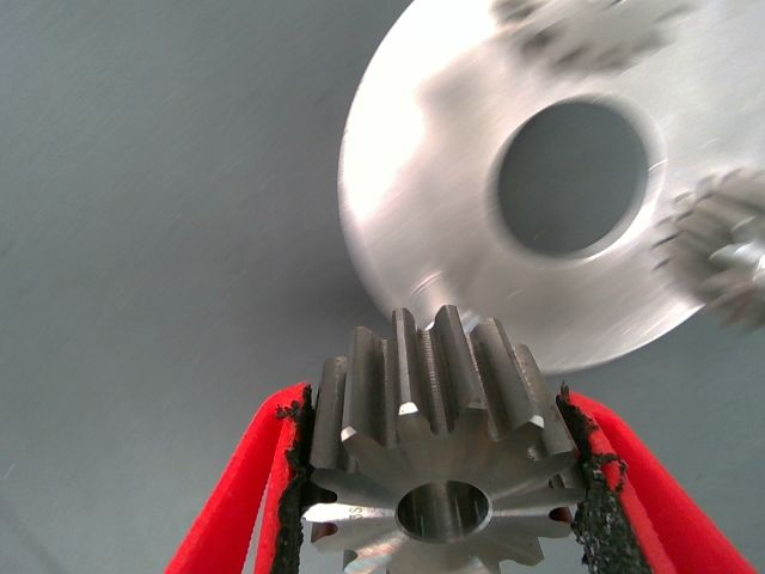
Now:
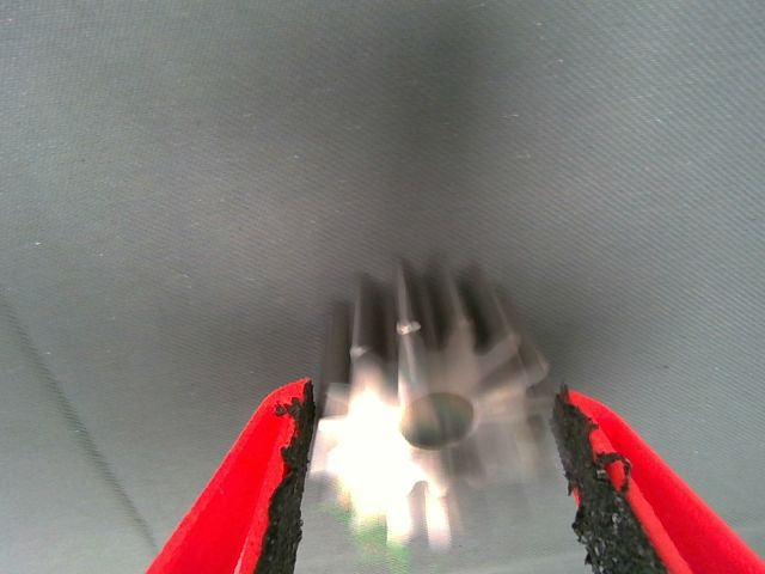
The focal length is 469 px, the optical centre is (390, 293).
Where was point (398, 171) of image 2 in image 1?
[187, 421]
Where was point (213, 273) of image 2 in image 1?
[99, 475]
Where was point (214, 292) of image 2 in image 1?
[102, 484]
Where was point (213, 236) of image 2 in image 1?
[95, 458]
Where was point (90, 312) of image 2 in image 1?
[34, 499]
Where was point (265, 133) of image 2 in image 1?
[109, 412]
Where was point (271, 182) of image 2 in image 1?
[119, 432]
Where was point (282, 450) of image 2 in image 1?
on the gripper
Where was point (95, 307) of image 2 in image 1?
[36, 497]
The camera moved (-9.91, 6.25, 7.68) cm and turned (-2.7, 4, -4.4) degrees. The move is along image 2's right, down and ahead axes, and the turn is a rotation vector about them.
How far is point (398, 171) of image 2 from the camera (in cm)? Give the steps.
In image 1: (187, 421)
Lens distortion: small
Corrected for the turn = (187, 421) rotated by (2.7, -4, 4.4) degrees = (141, 384)
Shift in x = 141 − 398 = -257 px
Pixels from centre = 141 − 390 = -249 px
Depth = (focal length × move right − pixels from centre × move ahead) ÷ shift = (469 × (-9.91) − (-249) × 7.68) ÷ (-257) = (-4647.79 − (-1912.32)) ÷ (-257) = -2735.47 ÷ (-257) = 10.6 cm
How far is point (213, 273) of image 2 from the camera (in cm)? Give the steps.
In image 1: (99, 475)
Lens distortion: small
Corrected for the turn = (99, 475) rotated by (2.7, -4, 4.4) degrees = (44, 433)
Shift in x = 44 − 213 = -169 px
Pixels from centre = 44 − 390 = -346 px
Depth = (focal length × move right − pixels from centre × move ahead) ÷ shift = (469 × (-9.91) − (-346) × 7.68) ÷ (-169) = (-4647.79 − (-2657.28)) ÷ (-169) = -1990.51 ÷ (-169) = 11.8 cm
